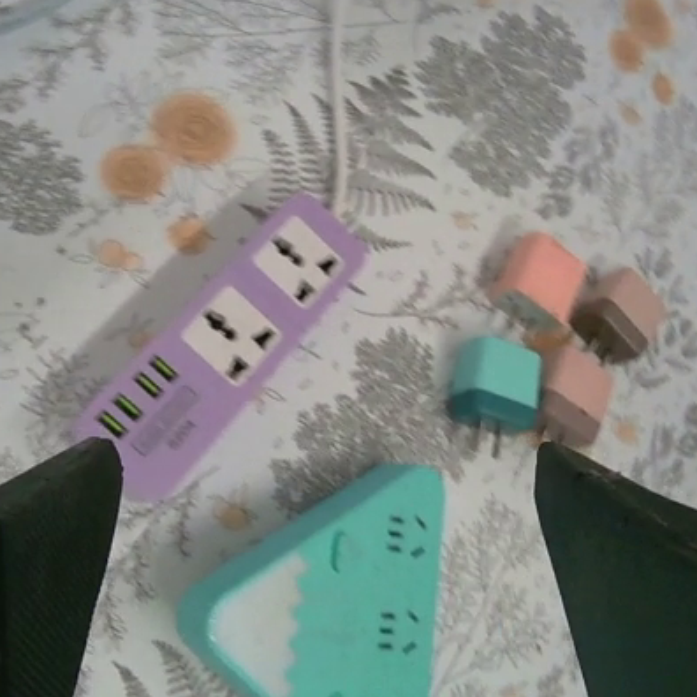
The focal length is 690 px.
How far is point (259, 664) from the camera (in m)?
0.267
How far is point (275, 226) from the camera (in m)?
0.322
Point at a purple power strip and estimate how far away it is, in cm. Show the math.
Position in the image: (203, 370)
Edges: (183, 312), (262, 383)
Apparent span = sqrt((262 - 183)**2 + (383 - 312)**2) = 106 px
Actual span ~ 4.6 cm
Depth = focal length * actual span / apparent span = 690 * 4.6 / 106 = 29.9 cm
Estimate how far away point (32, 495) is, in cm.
10.9
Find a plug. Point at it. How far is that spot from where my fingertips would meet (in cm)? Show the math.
Where the fingertips would meet: at (324, 454), depth ~ 14.9 cm
Plug: at (539, 286), depth ~ 38.1 cm
Ahead = object depth - fingertip depth = 38.1 - 14.9 = 23.2 cm
Right of the fingertips ~ 12.1 cm
Down from the fingertips ~ -6.4 cm
Straight-line distance = sqrt(ahead**2 + right**2 + down**2) = sqrt(23.2**2 + 12.1**2 + (-6.4)**2) = 26.9 cm
